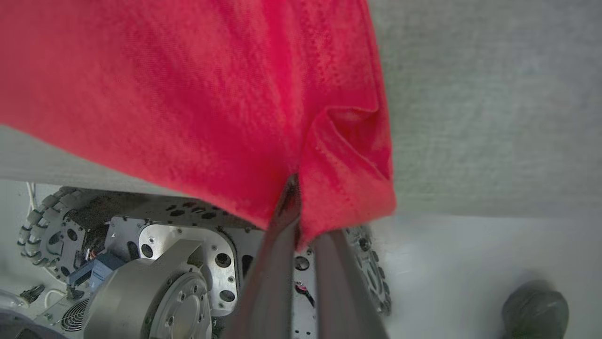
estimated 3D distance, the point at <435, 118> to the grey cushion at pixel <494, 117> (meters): 0.021
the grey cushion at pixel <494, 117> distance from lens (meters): 0.084
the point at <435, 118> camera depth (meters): 0.088
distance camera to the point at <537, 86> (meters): 0.077
